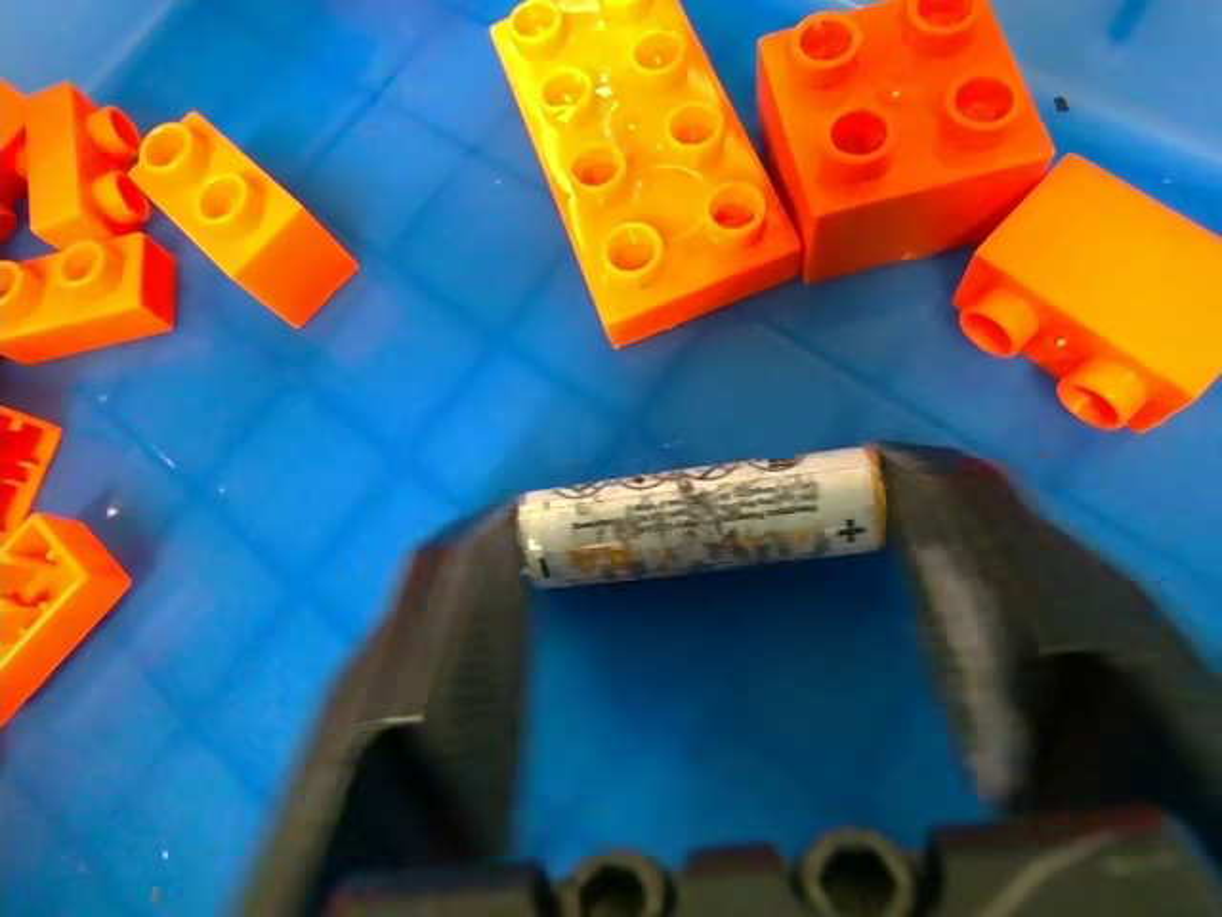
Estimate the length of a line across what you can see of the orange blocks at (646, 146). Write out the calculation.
Real size: about 2.9 cm
Opposite edges: (549, 184), (734, 112)
Apparent size = sqrt((734 - 549)^2 + (184 - 112)^2) = 199 px
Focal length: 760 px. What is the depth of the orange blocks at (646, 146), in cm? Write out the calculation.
Distance = focal length * real size / apparent size = 760 * 2.9 / 199 = 11.1 cm
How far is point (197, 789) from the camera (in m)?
0.11
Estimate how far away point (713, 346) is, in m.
0.11
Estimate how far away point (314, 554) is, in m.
0.12
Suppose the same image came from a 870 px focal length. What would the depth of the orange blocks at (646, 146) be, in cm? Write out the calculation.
Distance = focal length * real size / apparent size = 870 * 2.9 / 199 = 12.7 cm
